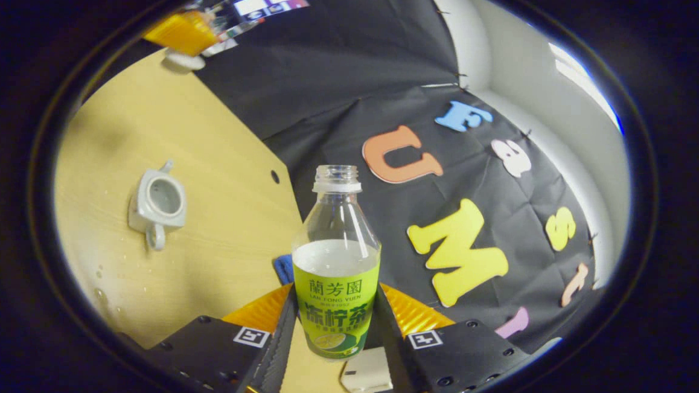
Operator: How far is the bench located at (218, 221) from the spot at pixel (293, 145)? No need to be exact.
Robot: 28 in.
Operator: How far is the spot at pixel (261, 156) from the spot at pixel (496, 199)? No need to be exact.
Robot: 38 in.
Operator: How far is the spot at pixel (302, 143) from the spot at pixel (404, 335)? No need to be exact.
Robot: 38 in.
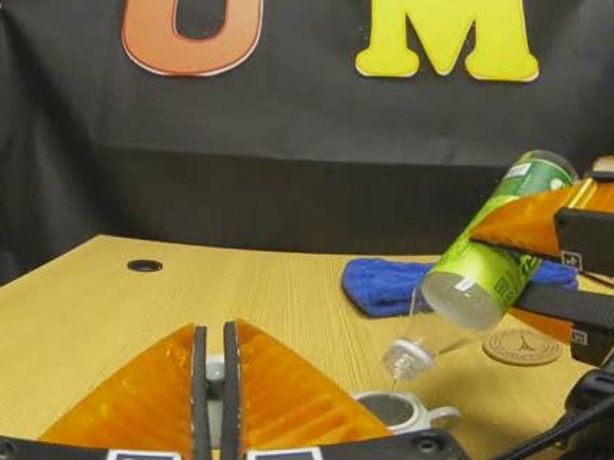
Operator: How far is the coaster located at (522, 347) from the blue cloth located at (384, 285)? No need to be exact.
Robot: 8 in.
Operator: How far is the spot at pixel (140, 177) from the spot at pixel (480, 59)? No need to be exact.
Robot: 25 in.
Operator: How far is the spot at pixel (571, 112) from the spot at pixel (503, 137)? No need to be exact.
Robot: 6 in.
